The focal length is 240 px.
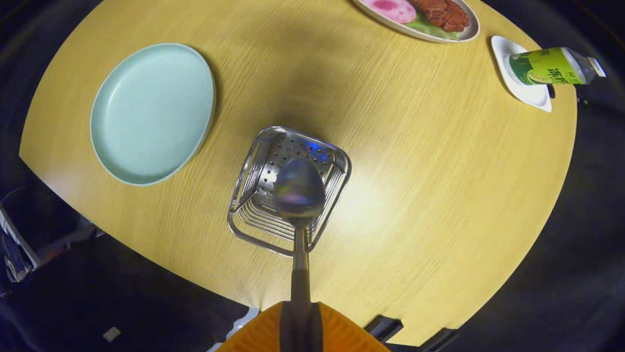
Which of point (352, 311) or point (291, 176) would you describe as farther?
point (352, 311)

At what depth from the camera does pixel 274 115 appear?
267 millimetres

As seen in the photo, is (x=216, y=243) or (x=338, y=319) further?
(x=216, y=243)

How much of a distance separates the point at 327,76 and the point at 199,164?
0.194 meters

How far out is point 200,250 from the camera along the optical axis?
0.287 meters

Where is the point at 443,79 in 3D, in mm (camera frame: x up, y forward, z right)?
(152, 259, 169)

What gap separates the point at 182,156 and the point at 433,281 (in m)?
0.394

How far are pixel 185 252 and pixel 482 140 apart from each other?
1.469 ft

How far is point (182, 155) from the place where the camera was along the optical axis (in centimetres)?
26.3

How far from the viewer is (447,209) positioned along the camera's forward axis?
0.279 m

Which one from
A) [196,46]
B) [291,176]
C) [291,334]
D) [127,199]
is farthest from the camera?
[127,199]

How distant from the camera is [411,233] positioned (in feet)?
0.929

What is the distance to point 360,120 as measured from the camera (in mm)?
268

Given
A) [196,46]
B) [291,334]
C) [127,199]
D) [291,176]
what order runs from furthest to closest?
[127,199]
[196,46]
[291,176]
[291,334]

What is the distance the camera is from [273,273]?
11.42 inches

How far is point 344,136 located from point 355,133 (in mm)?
13

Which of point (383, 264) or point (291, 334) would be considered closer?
point (291, 334)

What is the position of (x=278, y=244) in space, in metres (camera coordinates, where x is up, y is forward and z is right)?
(-0.096, 0.286, -0.042)

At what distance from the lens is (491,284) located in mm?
291

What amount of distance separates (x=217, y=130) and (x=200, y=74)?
86mm

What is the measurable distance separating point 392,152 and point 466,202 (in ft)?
0.437

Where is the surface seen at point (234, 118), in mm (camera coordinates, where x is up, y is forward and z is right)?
(79, 266, -89)

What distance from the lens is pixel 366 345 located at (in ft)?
0.247
